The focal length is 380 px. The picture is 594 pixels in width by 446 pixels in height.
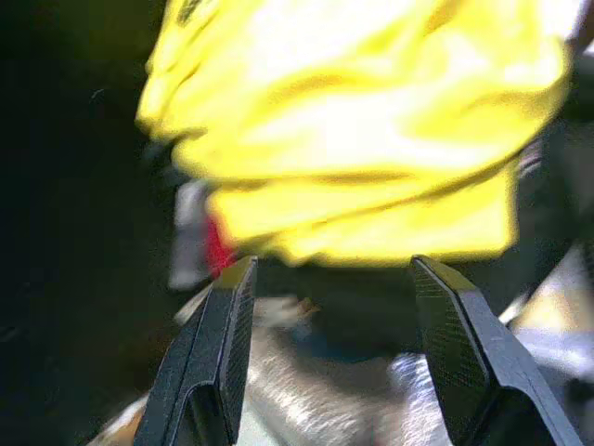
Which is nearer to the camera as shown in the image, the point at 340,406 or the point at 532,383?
the point at 532,383

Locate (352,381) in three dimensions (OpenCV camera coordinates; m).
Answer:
(0.061, 0.182, 0.420)

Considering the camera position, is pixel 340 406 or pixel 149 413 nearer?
pixel 149 413

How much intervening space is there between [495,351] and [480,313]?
0.01m

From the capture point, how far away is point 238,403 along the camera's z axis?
0.08m

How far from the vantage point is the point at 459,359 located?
8.0 centimetres

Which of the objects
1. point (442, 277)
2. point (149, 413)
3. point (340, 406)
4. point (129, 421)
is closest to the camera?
point (149, 413)

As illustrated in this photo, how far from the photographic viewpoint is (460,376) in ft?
0.26

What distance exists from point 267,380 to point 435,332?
37.6 cm

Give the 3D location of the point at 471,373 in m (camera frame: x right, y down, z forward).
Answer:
(0.035, 0.031, 0.075)

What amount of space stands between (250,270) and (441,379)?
0.181 ft

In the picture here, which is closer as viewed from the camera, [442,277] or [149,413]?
[149,413]

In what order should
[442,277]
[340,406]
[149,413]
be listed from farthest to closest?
[340,406], [442,277], [149,413]

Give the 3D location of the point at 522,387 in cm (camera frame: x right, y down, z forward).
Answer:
(3.9, 2.9, 6.5)

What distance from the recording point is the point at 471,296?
8.4 centimetres

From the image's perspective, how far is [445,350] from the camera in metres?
0.09

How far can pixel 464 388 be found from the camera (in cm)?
7.8

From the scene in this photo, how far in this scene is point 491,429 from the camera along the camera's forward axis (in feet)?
0.24

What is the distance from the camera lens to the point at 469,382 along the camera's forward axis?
0.08 metres

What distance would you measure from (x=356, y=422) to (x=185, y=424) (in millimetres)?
385

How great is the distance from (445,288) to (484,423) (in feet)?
0.09

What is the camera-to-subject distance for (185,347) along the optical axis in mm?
74

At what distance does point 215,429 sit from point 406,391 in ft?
1.29
